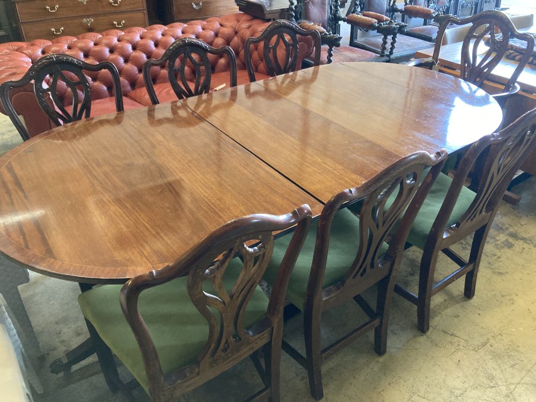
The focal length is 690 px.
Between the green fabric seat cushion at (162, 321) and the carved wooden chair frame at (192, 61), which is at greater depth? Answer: carved wooden chair frame
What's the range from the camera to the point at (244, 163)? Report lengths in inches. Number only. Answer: 96.3
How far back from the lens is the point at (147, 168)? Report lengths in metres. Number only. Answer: 2.415
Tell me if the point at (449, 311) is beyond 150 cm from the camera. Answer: Yes
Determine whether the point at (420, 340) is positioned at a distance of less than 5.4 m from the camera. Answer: Yes
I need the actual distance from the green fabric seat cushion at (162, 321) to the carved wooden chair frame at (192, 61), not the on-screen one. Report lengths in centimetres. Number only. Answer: 132.3
